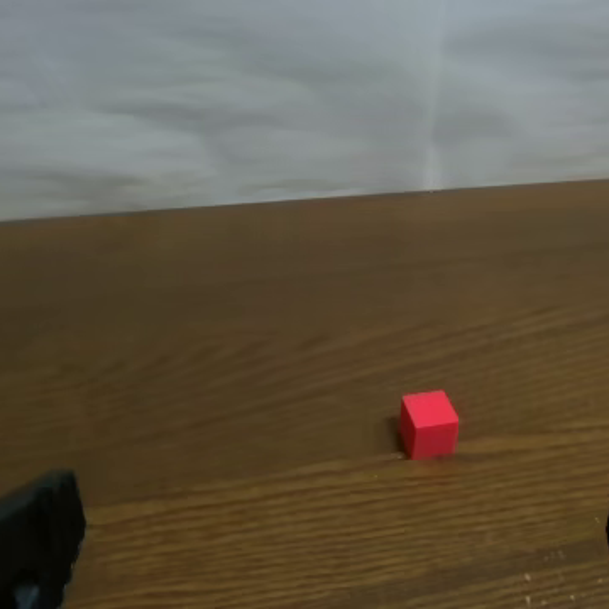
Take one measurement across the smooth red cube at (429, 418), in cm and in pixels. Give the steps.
Actual size ~ 3.6 cm
Edge pixels: (429, 393), (429, 457)
Apparent size = 457 - 393 = 64 px
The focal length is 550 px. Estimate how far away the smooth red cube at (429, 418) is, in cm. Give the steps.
Distance from the camera = focal length * actual size / apparent size = 550 * 3.6 / 64 = 30.9 cm
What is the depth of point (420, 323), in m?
0.423
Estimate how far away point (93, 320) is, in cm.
41.9
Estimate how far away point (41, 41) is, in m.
0.485
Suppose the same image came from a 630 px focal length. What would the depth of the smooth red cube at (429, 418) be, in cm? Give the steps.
Distance from the camera = focal length * actual size / apparent size = 630 * 3.6 / 64 = 35.4 cm
